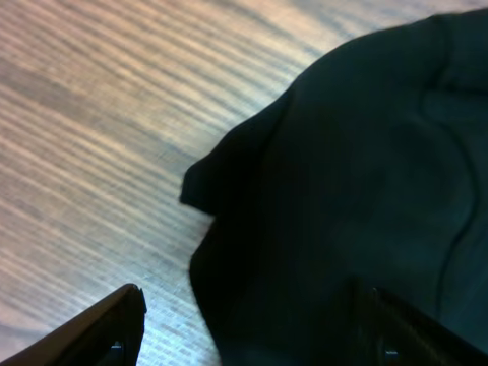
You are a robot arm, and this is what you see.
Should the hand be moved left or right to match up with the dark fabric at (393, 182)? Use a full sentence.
Relative to the end effector, the dark fabric falls on the right.

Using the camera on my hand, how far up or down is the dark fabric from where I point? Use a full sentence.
In the wrist view, the vertical jog that puts the tool tip in line with the dark fabric is 1.6 cm up.

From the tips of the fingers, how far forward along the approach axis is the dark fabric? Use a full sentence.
For the fingertips to be even with the dark fabric, the arm must advance 4.8 cm.

